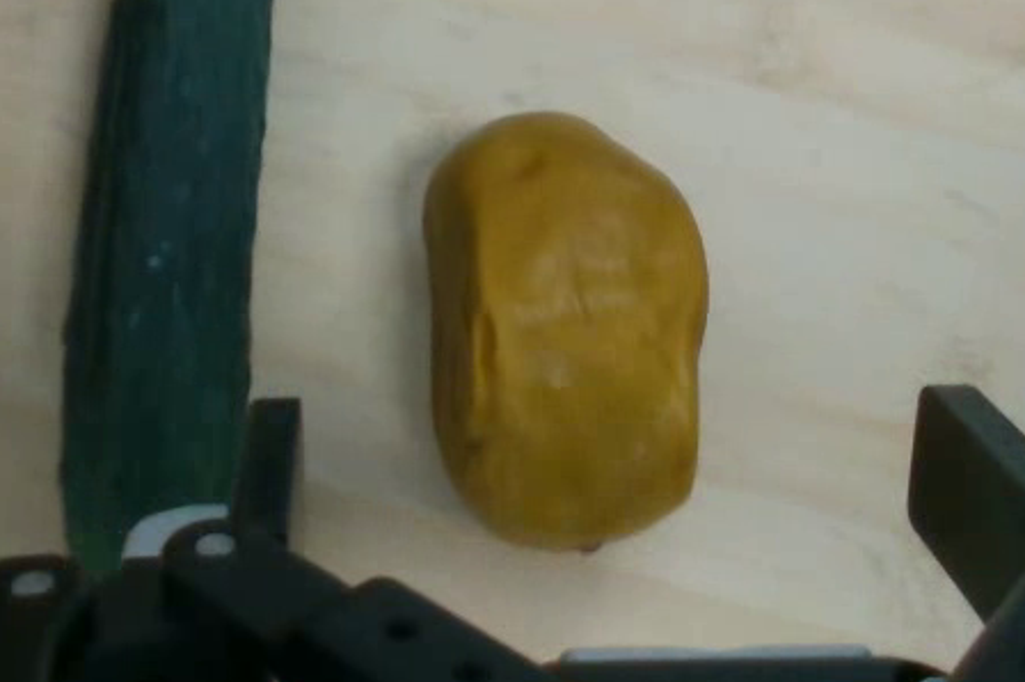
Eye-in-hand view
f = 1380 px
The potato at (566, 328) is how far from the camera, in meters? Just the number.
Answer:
0.280
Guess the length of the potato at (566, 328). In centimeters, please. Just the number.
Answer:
9.3
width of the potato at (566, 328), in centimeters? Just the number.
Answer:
5.7
